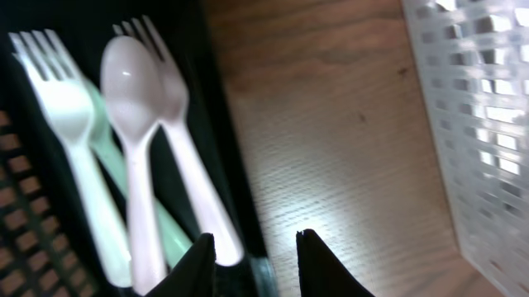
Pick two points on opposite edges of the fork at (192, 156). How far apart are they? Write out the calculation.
True size ≈ 16.3 cm
Opposite edges: (133, 18), (238, 261)
Size in pixels = √((238 − 133)² + (261 − 18)²) = 265 px
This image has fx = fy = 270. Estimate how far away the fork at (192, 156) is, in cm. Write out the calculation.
Depth = focal length × true size / size in pixels = 270 × 16.3 / 265 = 16.6 cm
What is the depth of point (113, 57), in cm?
14.1
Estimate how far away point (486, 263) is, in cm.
18.1
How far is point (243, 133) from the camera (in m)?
0.173
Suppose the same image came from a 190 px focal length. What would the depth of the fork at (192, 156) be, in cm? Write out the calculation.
Depth = focal length × true size / size in pixels = 190 × 16.3 / 265 = 11.7 cm
